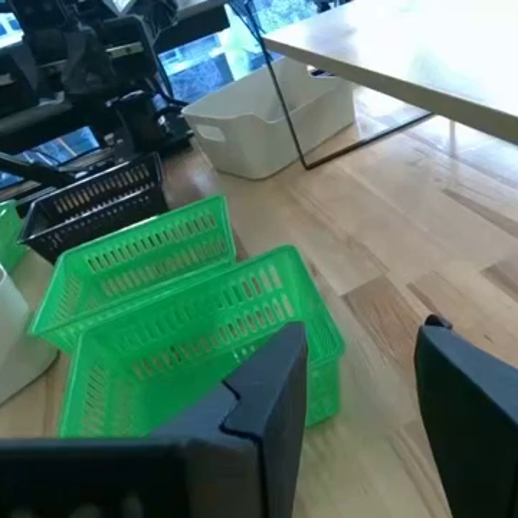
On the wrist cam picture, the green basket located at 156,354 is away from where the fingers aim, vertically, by 12.1 cm down.
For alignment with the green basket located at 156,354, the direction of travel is left.
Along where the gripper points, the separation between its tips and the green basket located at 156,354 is 18.6 cm.
